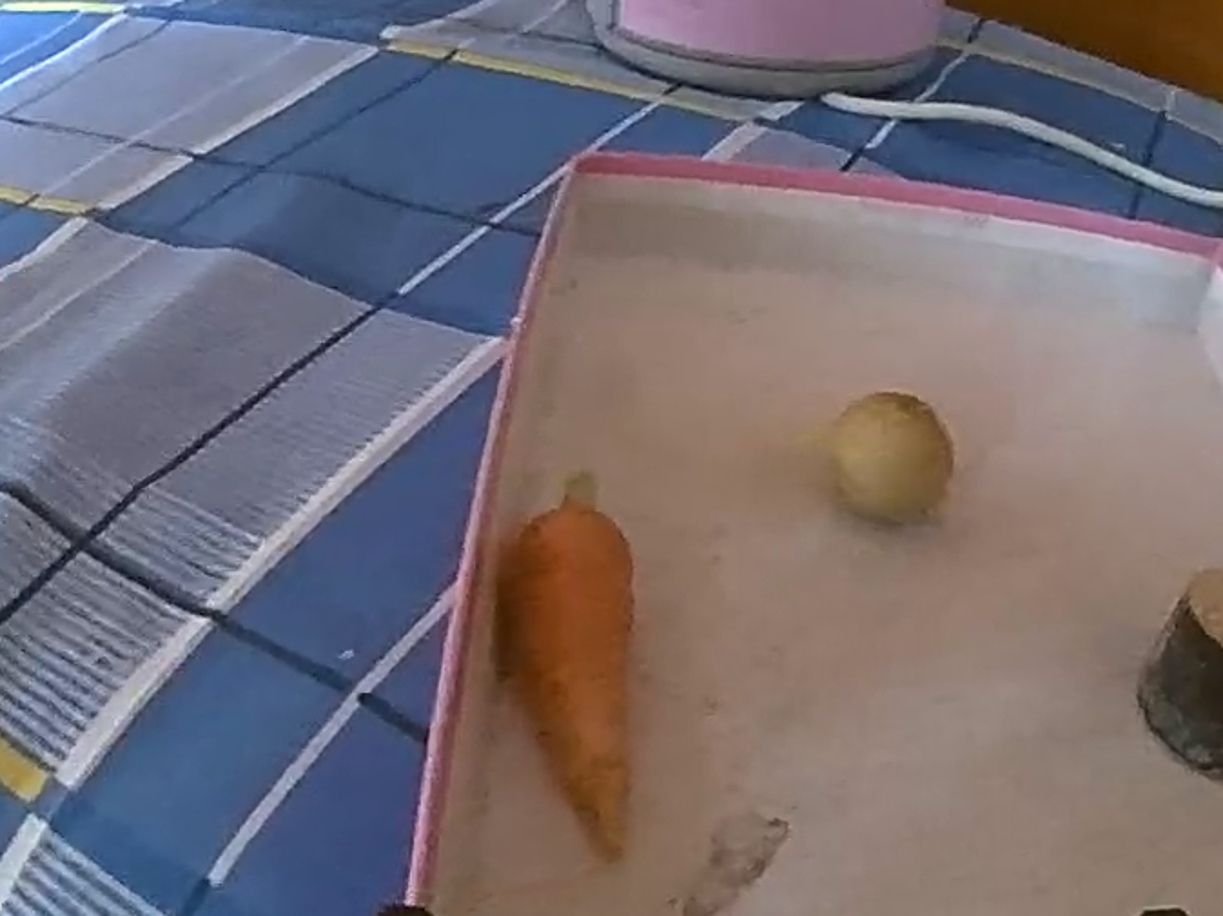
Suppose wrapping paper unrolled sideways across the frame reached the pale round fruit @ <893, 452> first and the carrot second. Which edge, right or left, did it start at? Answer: right
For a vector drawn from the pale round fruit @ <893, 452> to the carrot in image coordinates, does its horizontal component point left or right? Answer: left
